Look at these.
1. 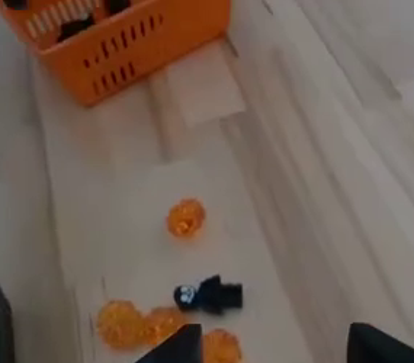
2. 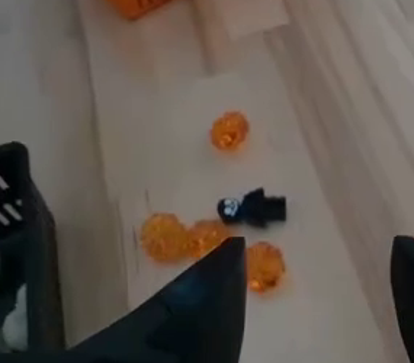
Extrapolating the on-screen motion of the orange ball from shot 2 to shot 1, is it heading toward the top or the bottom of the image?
The bottom
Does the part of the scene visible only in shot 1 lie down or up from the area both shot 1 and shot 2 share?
Up
